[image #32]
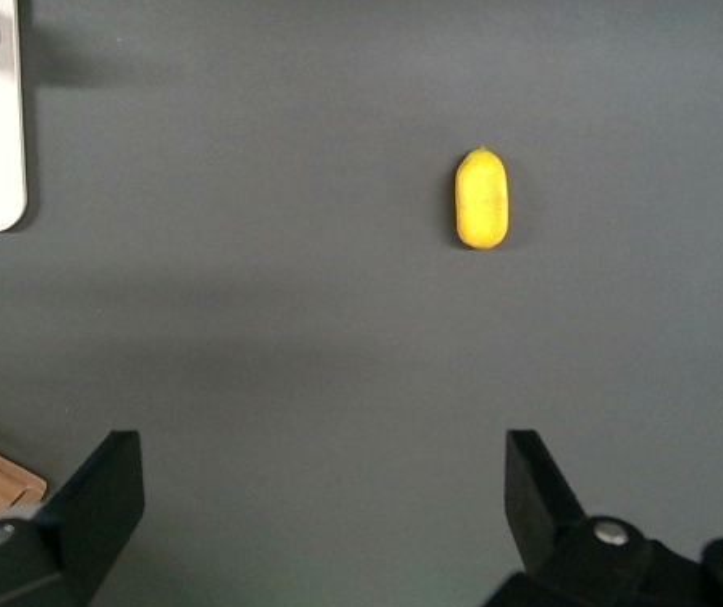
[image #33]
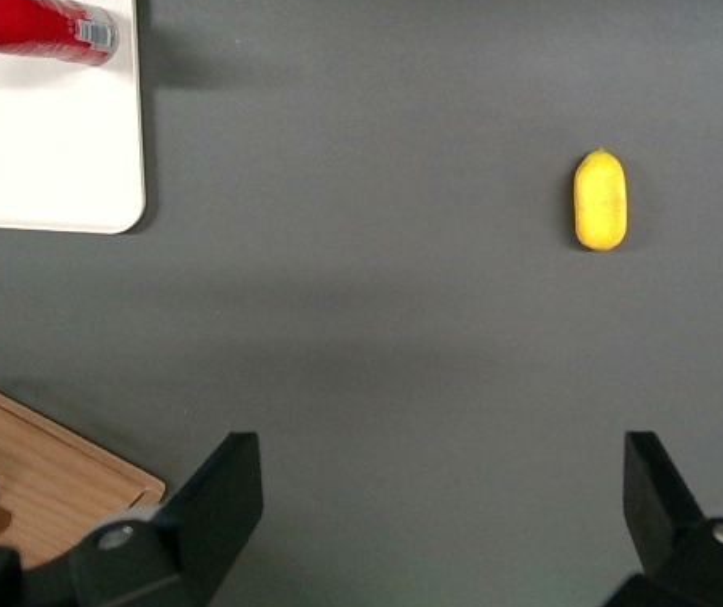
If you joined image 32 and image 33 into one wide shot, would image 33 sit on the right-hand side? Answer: no
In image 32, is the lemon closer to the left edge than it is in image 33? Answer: yes
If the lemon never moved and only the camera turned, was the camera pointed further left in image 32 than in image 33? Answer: no
